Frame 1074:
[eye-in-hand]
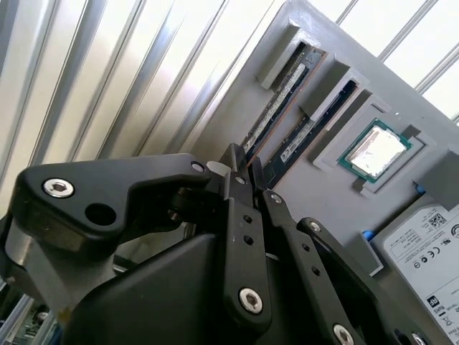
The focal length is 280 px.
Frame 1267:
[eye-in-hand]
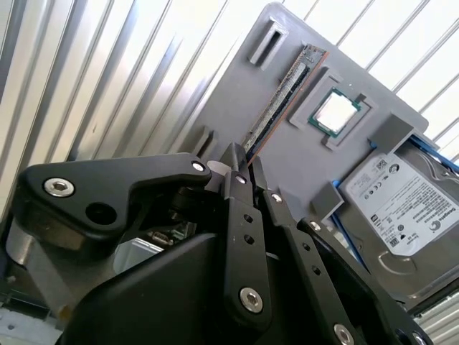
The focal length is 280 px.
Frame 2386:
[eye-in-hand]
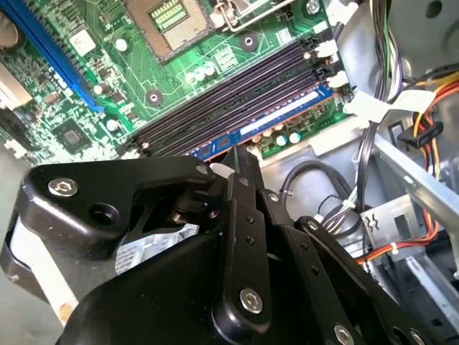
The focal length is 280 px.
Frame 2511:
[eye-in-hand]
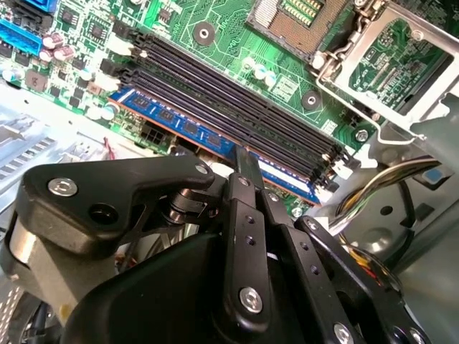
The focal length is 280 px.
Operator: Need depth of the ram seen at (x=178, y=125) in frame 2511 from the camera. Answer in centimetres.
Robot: 15.7 centimeters
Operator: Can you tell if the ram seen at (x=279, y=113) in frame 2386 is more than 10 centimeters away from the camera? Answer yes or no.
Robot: yes
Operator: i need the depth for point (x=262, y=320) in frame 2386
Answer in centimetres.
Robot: 6.1 centimeters
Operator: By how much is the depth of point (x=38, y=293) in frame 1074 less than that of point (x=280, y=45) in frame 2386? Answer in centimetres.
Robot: 11.5 centimeters
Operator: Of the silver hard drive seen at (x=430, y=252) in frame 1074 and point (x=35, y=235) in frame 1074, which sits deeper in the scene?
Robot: the silver hard drive seen at (x=430, y=252) in frame 1074
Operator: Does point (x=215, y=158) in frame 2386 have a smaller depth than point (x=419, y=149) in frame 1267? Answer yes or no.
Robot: yes
